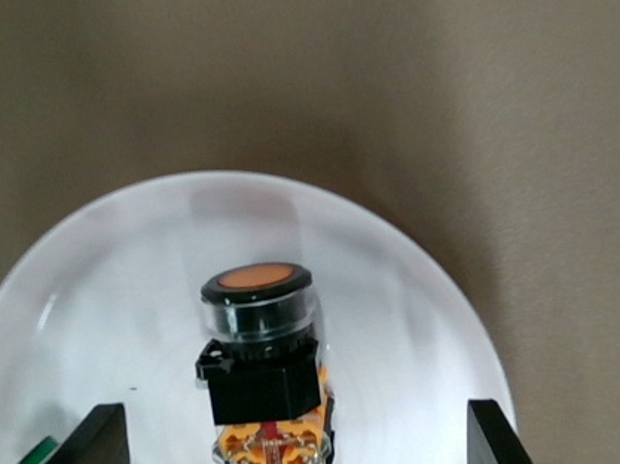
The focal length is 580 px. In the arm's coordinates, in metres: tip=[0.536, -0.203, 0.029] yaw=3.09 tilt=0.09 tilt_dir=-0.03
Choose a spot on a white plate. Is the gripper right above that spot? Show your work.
White plate: at (91, 321)
Spot straight below the gripper: (301, 396)
Error right in the image ≈ -0.077 m
Error up in the image ≈ 0.014 m
Image right, in the arm's axes = (cos(yaw), sin(yaw)) = (cos(3.09), sin(3.09)) = (-0.999, 0.052)
Image up, in the arm's axes = (-sin(yaw), cos(yaw)) = (-0.052, -0.999)
Move = error right × image right + error up × image up = -0.077 × (-0.999, 0.052) + 0.014 × (-0.052, -0.999) = (0.076, -0.018) m
Goal = tip + move = (0.536, -0.203) + (0.076, -0.018) = (0.612, -0.221) m
Distance to move = √(0.076² + (-0.018)²) = 0.078 m
Lined up (within 0.02 m)? 0.078 ≥ 0.02, so no
